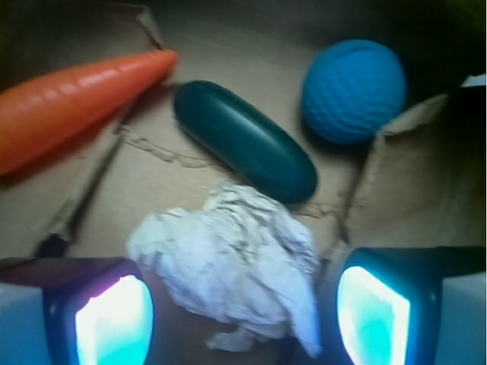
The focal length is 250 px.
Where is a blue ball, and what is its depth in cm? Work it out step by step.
Pixel: (354, 91)
Opposite edges: (309, 126), (395, 54)
Apparent size = √((395 − 309)² + (126 − 54)²) = 112 px
Physical size ≈ 3.9 cm
Distance = focal length × physical size / apparent size = 250 × 3.9 / 112 = 8.7 cm
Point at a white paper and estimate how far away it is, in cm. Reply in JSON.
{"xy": [232, 262], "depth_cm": 7.3}
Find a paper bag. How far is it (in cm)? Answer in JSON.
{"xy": [152, 182], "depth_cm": 10.8}
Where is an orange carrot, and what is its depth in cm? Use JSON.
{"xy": [73, 103], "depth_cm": 9.2}
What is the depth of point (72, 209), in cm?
9.9
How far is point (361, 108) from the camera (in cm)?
8.4
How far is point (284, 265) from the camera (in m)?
0.070
